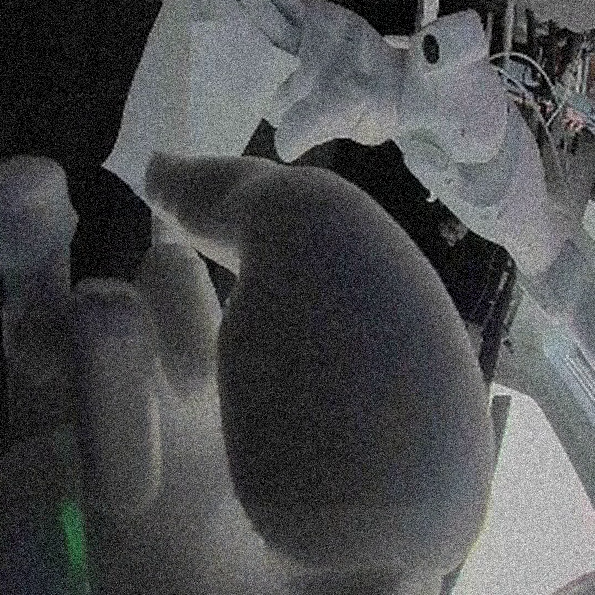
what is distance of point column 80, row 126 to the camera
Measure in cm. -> 38.1 centimetres
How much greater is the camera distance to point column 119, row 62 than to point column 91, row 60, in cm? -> 5.8 centimetres
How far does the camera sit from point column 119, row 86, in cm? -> 43.0 centimetres
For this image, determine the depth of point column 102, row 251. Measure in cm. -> 51.9 centimetres
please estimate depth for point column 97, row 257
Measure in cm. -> 51.3 centimetres
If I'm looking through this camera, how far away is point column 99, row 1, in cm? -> 31.7 centimetres
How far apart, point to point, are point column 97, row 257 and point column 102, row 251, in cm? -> 1.5 centimetres
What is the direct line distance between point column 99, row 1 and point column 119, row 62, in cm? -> 10.7 centimetres
